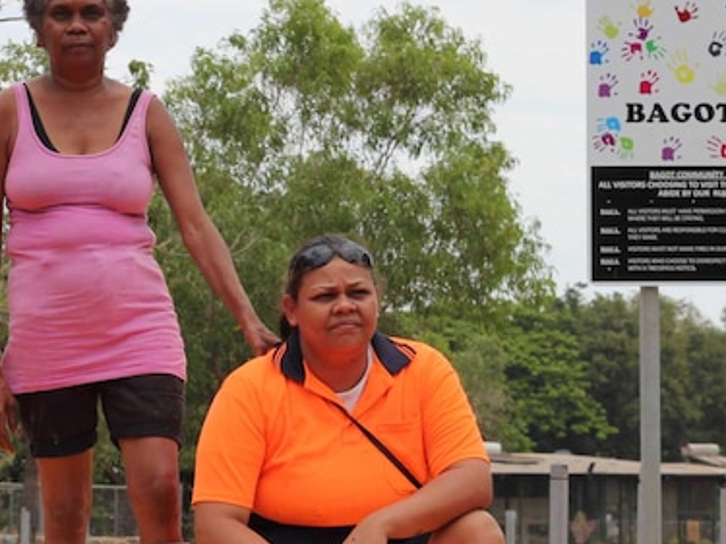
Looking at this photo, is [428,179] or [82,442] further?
[428,179]

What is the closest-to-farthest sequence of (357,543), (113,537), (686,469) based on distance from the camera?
(357,543)
(113,537)
(686,469)

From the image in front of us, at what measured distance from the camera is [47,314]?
6.37 m

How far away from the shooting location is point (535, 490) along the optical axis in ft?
204

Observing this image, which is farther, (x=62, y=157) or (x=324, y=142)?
(x=324, y=142)

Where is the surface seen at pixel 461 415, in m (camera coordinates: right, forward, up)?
(0.25, 6.17, -0.36)

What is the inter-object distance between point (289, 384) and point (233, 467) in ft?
0.87

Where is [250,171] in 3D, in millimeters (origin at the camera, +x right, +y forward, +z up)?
(-2169, 47384, 1943)

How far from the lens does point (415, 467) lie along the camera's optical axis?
611 cm

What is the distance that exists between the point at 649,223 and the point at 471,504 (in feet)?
51.1

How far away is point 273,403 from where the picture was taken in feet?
20.0

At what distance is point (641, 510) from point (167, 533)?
56.5ft

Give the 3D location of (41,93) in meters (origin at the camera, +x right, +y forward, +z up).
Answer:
(-0.86, 6.56, 0.48)

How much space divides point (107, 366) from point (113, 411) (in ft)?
0.39

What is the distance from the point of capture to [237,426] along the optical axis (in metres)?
6.06

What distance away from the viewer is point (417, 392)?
6191 millimetres

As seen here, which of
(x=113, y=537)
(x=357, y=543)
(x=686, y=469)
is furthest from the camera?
(x=686, y=469)

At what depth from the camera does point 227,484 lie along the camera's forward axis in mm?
6019

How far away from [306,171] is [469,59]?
14.1 feet

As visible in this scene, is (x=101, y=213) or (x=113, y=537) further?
(x=113, y=537)

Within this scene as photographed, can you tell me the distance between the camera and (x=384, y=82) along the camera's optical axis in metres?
48.1

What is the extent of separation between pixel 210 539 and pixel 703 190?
1593 centimetres

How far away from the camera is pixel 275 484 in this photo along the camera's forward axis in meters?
6.10
